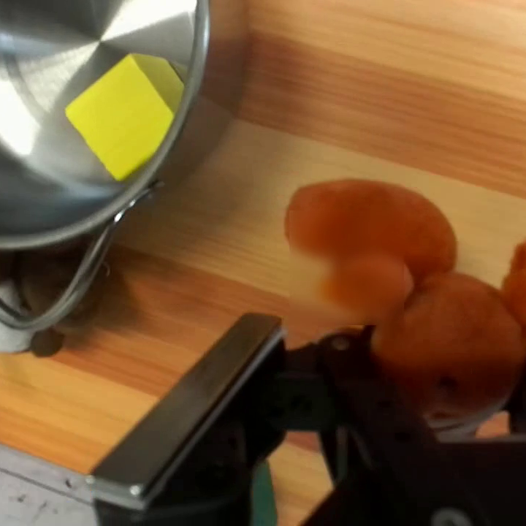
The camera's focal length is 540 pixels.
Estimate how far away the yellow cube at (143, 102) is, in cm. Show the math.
Physical size ≈ 4.0 cm
Endpoints: (90, 147), (177, 74)
Apparent size = sqrt((177 - 90)^2 + (147 - 74)^2) = 114 px
Distance from the camera = focal length * physical size / apparent size = 540 * 4.0 / 114 = 18.9 cm
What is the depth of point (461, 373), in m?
0.113
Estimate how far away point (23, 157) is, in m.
0.207
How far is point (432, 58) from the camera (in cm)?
19.0
